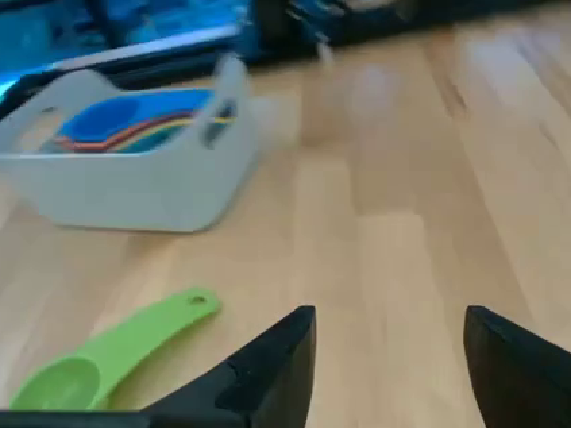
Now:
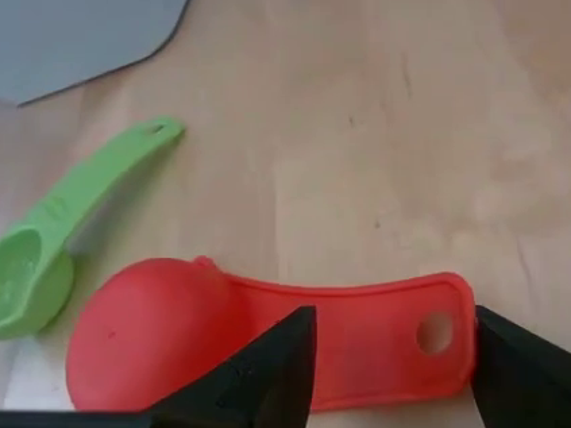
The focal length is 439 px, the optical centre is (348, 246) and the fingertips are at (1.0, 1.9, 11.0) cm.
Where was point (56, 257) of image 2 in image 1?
[112, 390]
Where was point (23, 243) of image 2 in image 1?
[83, 371]
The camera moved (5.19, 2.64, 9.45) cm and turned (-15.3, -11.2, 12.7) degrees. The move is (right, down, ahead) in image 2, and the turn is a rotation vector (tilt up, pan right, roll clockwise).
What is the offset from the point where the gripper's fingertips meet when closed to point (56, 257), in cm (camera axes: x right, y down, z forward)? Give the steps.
Match in image 1: (112, 390)
Lens distortion: small
Corrected for the turn = (112, 390) rotated by (15.3, 11.2, -12.7) degrees = (243, 296)
Shift in x = 243 - 56 = 187 px
Pixels from centre = 243 - 348 = -105 px
Depth = (focal length * move right - pixels from centre * move ahead) / shift = (439 * 5.19 - (-105) * 9.45) / 187 = (2278.41 - (-992.25)) / 187 = 3270.66 / 187 = 17.5 cm
Right of the camera ≈ -11.8 cm
Down from the camera ≈ 0.4 cm
Offset = (right, down, depth) - fingertips = (-11.8, 0.4, 17.5) - (1.0, 1.9, 11.0) = (-12.8, -1.5, 6.5) cm
Is that point where the fingertips would close? no
